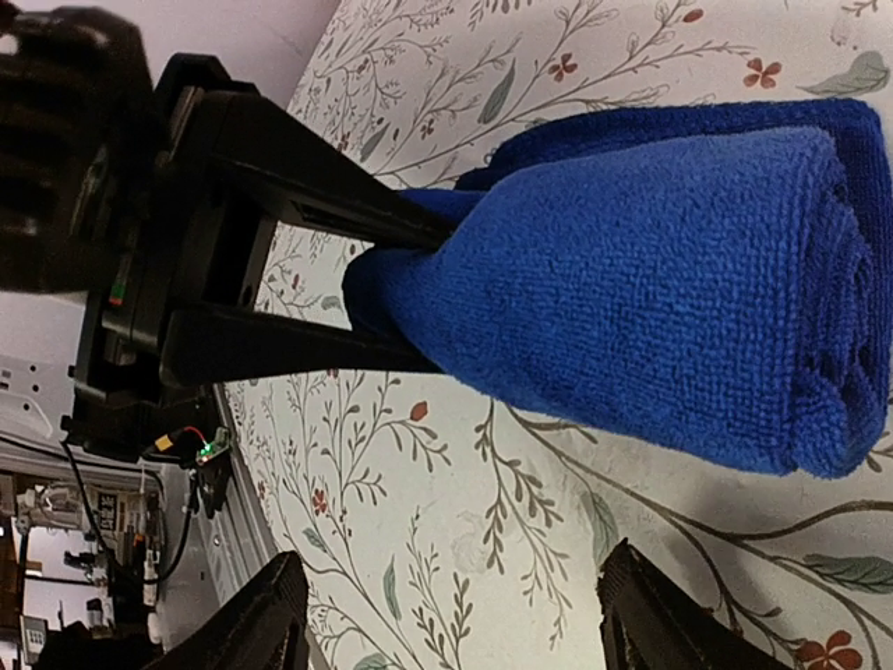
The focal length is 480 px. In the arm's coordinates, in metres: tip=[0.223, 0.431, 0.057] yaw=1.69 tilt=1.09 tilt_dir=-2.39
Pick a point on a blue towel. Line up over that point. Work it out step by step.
Blue towel: at (656, 279)
Where the gripper would land: (580, 551)
Error right in the picture ≈ 0.057 m
Error up in the picture ≈ 0.045 m
Picture right, in the arm's axes = (cos(yaw), sin(yaw)) = (cos(1.69), sin(1.69)) = (-0.119, 0.993)
Picture up, in the arm's axes = (-sin(yaw), cos(yaw)) = (-0.993, -0.119)
Move = error right × picture right + error up × picture up = 0.057 × (-0.119, 0.993) + 0.045 × (-0.993, -0.119) = (-0.051, 0.051) m
New position = tip + move = (0.223, 0.431) + (-0.051, 0.051) = (0.172, 0.482) m
Distance to move = √((-0.051)² + 0.051²) = 0.072 m
Lined up already (within 0.02 m)? 0.072 ≥ 0.02, so no
